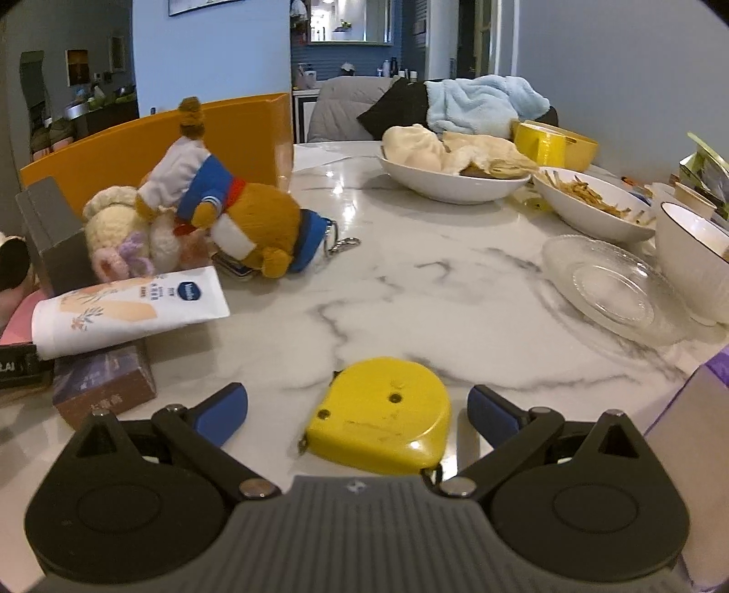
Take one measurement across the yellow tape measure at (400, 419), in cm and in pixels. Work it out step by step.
True span: about 5.0 cm
Edges: (321, 401), (449, 430)
Span in the image = sqrt((449 - 321)^2 + (430 - 401)^2) = 131 px
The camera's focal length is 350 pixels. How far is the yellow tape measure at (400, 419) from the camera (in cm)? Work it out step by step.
Distance = focal length * true span / span in the image = 350 * 5.0 / 131 = 13.4 cm
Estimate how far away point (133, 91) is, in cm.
199.3
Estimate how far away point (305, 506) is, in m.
0.05
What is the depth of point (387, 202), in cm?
33.6
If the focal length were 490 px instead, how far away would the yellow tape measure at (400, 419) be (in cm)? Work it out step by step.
Distance = focal length * true span / span in the image = 490 * 5.0 / 131 = 18.7 cm
